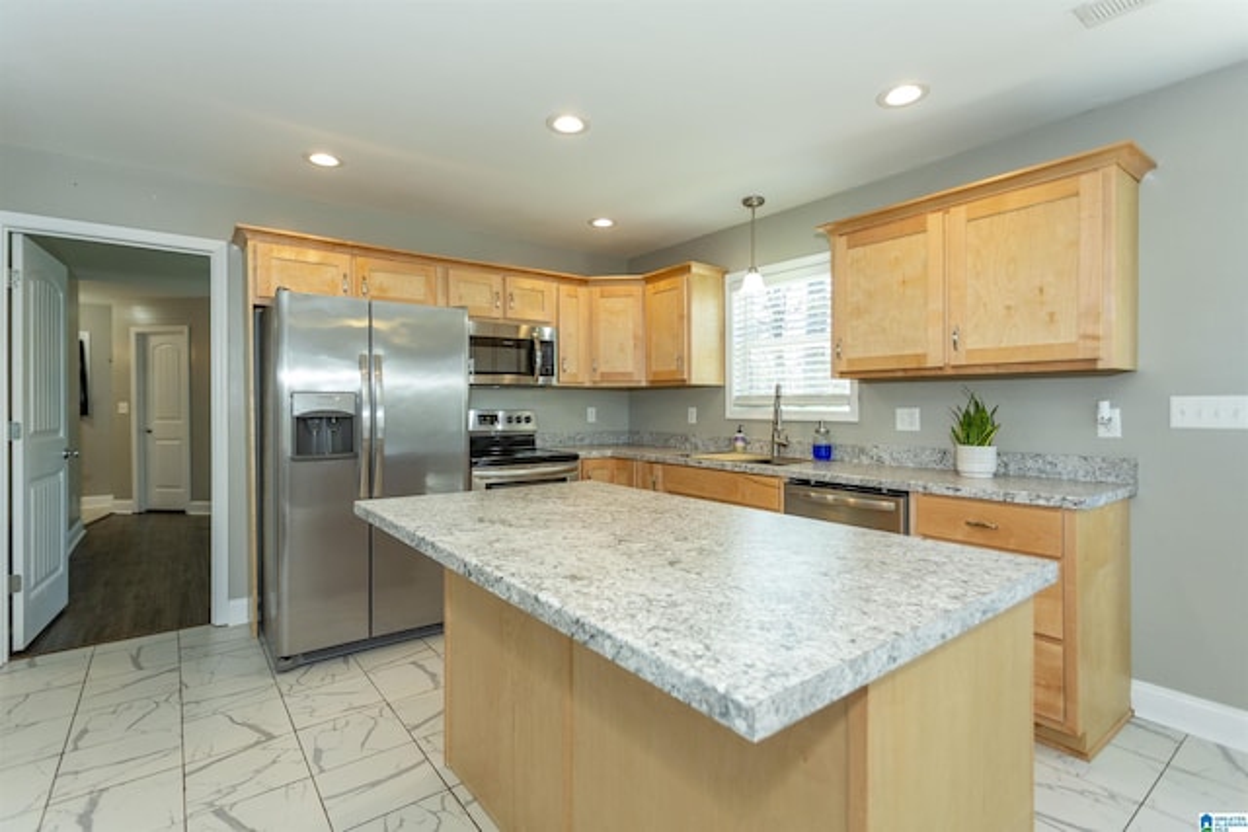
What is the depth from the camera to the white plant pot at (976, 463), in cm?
264.6
